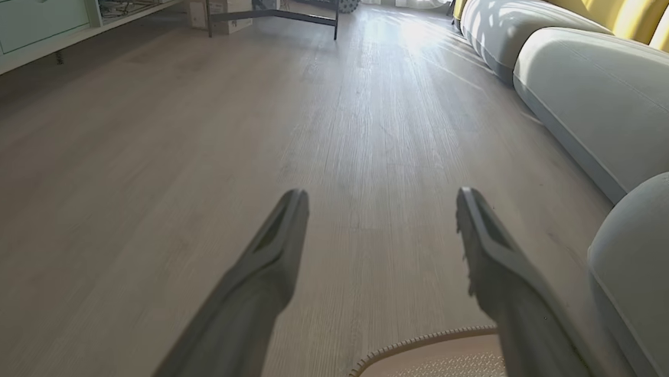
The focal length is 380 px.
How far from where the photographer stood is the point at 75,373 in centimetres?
62.2

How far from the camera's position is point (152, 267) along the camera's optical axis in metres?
0.788

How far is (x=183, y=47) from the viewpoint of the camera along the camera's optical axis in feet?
6.193

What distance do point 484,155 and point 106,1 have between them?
167.8 cm

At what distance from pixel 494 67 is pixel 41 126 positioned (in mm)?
1875

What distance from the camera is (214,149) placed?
1147 mm

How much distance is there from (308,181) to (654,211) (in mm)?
770

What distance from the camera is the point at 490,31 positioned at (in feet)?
6.357

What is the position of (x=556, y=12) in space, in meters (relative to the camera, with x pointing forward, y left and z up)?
(1.746, -1.157, 0.922)

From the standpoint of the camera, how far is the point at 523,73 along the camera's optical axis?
1.513 meters

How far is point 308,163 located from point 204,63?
93.3 cm

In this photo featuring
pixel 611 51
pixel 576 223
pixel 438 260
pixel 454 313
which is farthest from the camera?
pixel 611 51

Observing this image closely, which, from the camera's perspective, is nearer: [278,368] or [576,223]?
[278,368]

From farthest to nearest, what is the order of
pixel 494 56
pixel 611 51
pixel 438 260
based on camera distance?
pixel 494 56
pixel 611 51
pixel 438 260

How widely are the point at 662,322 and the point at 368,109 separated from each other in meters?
1.139

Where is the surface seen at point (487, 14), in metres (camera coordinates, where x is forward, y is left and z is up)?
(2.046, -0.896, 1.030)

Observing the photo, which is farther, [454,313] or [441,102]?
[441,102]

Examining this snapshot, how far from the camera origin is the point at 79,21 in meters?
1.393

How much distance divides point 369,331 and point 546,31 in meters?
1.464

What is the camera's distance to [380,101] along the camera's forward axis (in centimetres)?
152.1

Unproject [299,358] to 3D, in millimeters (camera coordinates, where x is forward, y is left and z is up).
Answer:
(637, 53, -271)

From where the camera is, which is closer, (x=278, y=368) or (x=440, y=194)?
(x=278, y=368)

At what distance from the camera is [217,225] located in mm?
888
